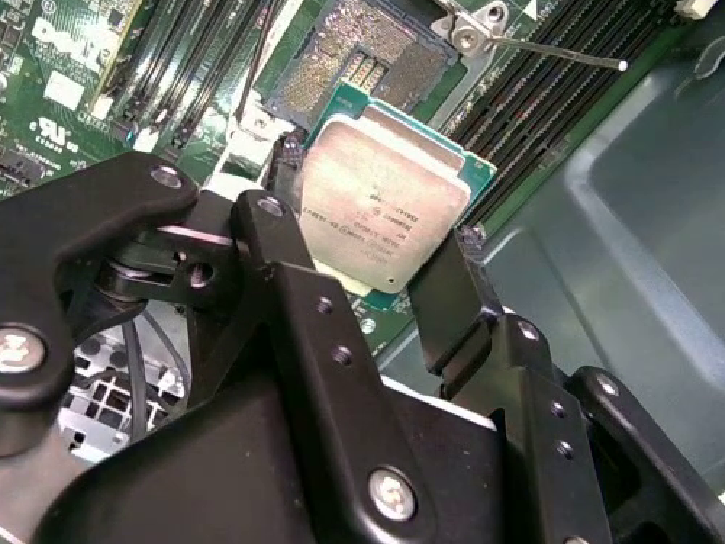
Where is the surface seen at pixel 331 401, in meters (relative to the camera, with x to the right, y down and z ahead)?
(-0.004, 0.016, 0.071)

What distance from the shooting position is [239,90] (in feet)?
0.71

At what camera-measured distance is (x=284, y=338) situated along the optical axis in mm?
81

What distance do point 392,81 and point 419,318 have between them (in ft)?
0.35

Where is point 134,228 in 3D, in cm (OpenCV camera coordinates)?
(-3.8, -0.7, 9.3)

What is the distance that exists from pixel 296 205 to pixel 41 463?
78mm

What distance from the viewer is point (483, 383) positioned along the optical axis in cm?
11.6

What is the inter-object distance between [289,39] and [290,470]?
0.18 m

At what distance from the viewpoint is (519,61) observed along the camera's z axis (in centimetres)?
21.3

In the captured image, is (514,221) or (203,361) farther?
(514,221)

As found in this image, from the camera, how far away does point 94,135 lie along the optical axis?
8.94 inches

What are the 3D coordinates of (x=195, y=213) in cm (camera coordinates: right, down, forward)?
(-3.2, -1.1, 10.9)

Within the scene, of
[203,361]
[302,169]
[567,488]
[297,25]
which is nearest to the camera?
[567,488]

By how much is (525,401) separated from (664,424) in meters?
0.08

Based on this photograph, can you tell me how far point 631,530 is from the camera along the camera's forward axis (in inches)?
4.04

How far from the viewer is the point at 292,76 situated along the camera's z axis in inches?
8.41

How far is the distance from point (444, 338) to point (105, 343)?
0.23m

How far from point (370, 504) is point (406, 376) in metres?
0.22

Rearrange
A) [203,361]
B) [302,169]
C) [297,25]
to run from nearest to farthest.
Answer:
1. [203,361]
2. [302,169]
3. [297,25]

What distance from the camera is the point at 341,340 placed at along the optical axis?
8.4 cm

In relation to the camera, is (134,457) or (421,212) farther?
(421,212)

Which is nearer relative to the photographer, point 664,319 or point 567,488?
point 567,488

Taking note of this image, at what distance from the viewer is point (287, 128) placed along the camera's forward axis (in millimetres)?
224
